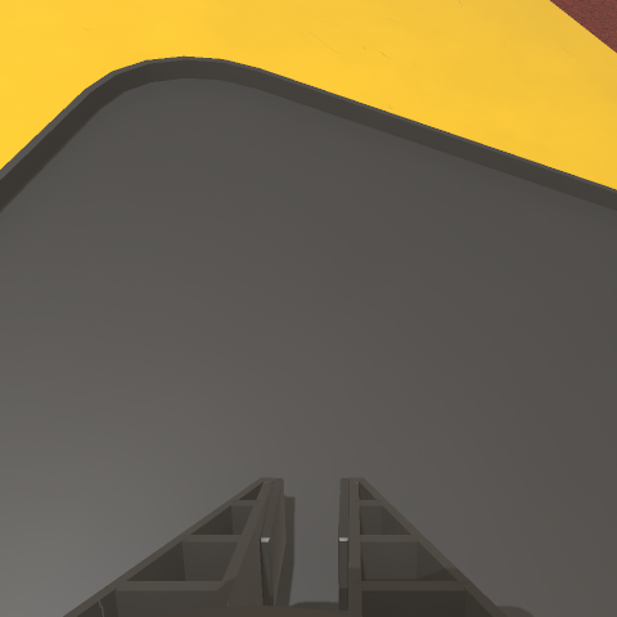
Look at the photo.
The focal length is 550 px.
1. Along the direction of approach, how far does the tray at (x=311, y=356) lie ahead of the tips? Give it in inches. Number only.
1.8
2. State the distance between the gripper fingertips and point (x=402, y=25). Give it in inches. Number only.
11.4
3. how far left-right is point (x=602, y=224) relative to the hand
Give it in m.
0.121 to the right
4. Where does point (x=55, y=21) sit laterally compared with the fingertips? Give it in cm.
12.7 to the left
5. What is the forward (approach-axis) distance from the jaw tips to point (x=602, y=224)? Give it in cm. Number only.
13.1
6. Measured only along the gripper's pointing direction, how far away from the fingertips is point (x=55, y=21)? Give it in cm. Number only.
16.1
